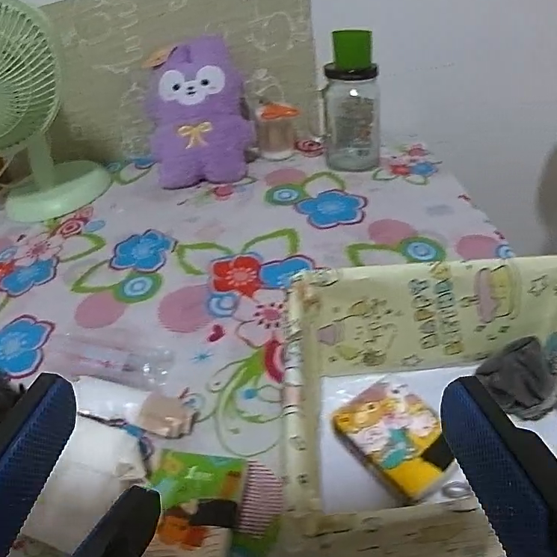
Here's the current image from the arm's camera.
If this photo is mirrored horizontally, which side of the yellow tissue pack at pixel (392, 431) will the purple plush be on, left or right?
Right

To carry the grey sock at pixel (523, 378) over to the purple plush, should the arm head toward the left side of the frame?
Yes

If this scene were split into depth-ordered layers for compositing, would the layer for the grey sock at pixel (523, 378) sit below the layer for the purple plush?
No

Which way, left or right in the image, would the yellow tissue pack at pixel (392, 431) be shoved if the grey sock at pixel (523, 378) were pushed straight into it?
Left

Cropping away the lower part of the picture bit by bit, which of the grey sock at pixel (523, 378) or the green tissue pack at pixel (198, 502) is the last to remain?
The grey sock

